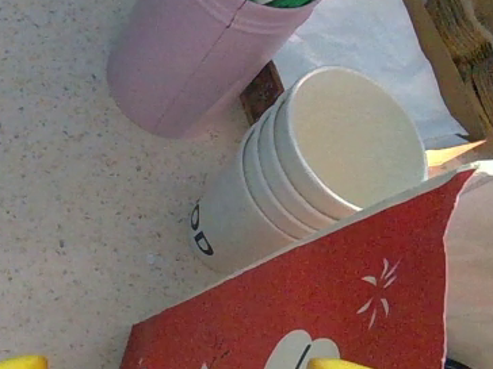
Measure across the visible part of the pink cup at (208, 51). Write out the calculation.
Actual size: about 9.3 cm
Edge pixels: (137, 2), (250, 80)
Size in pixels = sqrt((250 - 137)^2 + (80 - 2)^2) = 137 px
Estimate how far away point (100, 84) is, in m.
0.42
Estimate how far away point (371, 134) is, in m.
0.30
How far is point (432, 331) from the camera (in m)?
0.11
